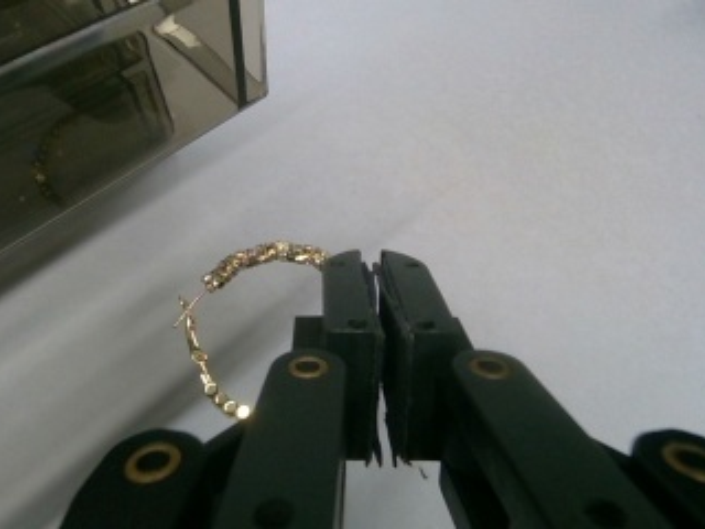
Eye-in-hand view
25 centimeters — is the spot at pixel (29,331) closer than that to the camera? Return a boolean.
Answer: true
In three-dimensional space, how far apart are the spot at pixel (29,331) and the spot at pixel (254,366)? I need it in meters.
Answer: The direct distance between the spot at pixel (29,331) and the spot at pixel (254,366) works out to 0.070 meters.
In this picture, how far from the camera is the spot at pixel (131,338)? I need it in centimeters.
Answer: In camera coordinates, the spot at pixel (131,338) has a depth of 14.1 centimeters.
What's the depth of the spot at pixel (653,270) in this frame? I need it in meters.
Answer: Relative to the camera, the spot at pixel (653,270) sits at a depth of 0.173 meters.
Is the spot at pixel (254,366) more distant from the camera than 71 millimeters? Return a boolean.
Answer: true
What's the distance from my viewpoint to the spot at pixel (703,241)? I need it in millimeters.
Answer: The depth of the spot at pixel (703,241) is 182 millimeters.
